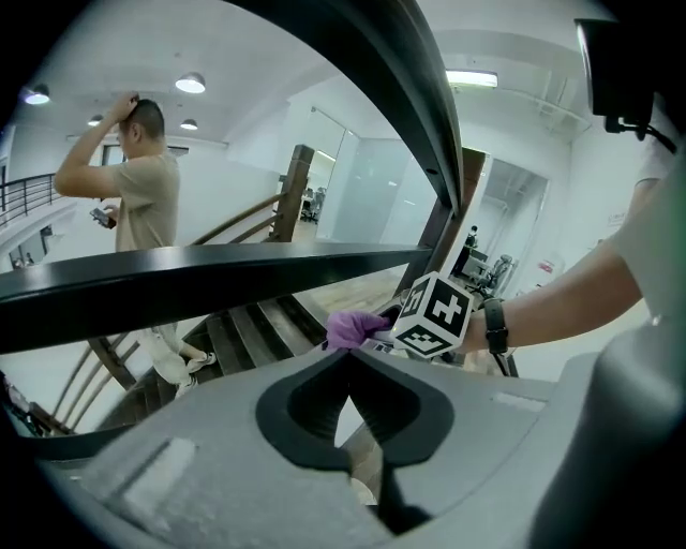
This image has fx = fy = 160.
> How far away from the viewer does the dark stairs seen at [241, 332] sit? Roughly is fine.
1.1 m
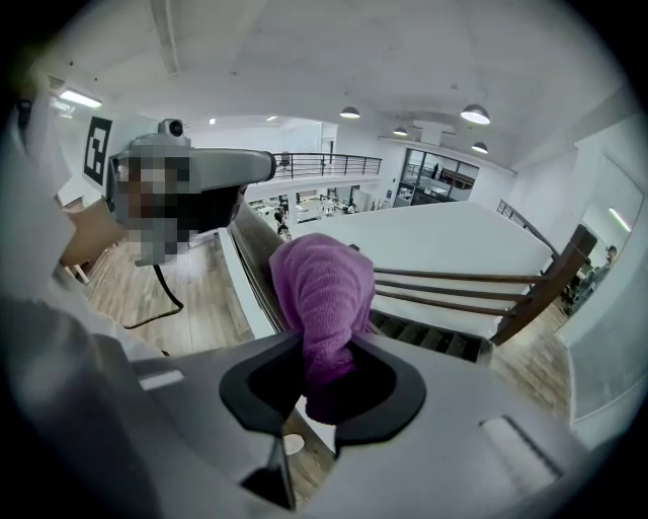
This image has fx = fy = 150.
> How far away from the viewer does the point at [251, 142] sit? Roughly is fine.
6.1 m
